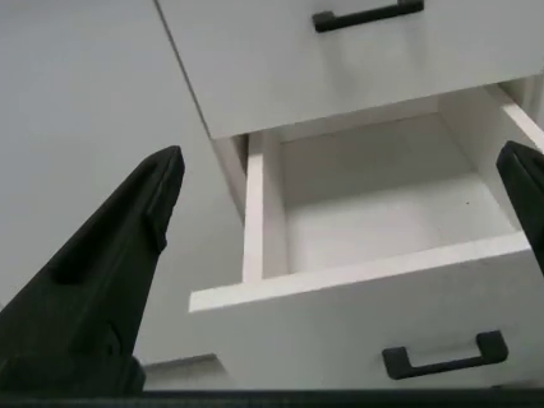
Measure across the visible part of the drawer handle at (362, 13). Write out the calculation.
Actual size ≈ 10.0 cm
Edge pixels: (313, 24), (423, 0)
Size in pixels = sqrt((423 - 313)^2 + (24 - 0)^2) = 113 px
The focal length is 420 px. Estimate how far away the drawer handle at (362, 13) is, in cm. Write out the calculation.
Depth = focal length * actual size / size in pixels = 420 * 10.0 / 113 = 37.2 cm
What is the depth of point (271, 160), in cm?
53.9
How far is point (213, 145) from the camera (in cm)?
46.0
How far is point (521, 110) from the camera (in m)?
0.467
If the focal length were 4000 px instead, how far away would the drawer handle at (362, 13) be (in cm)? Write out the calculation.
Depth = focal length * actual size / size in pixels = 4000 * 10.0 / 113 = 354.0 cm
